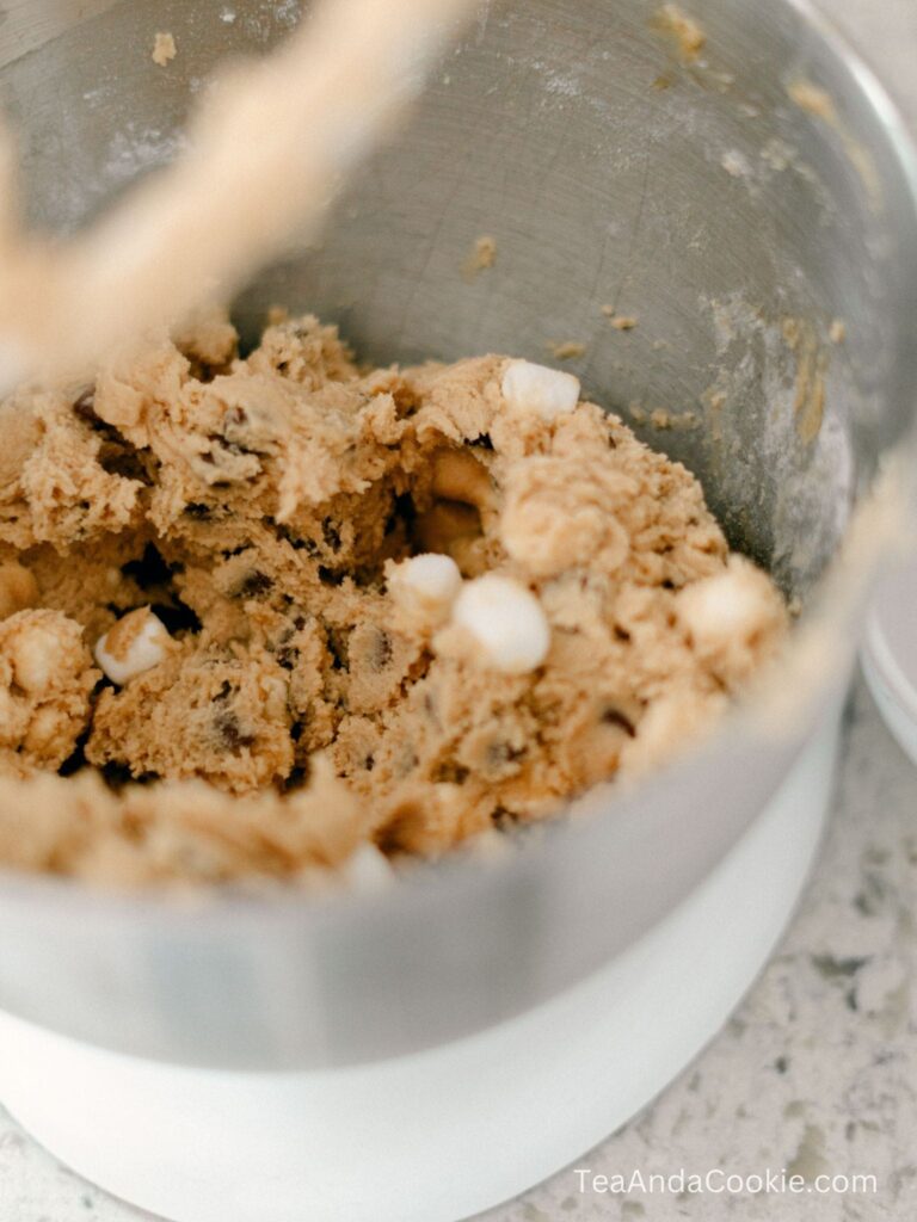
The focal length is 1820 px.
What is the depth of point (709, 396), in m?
0.28
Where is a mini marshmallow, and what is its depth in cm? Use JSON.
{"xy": [504, 623], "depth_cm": 24.8}
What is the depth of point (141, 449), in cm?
28.4
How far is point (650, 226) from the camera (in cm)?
27.9
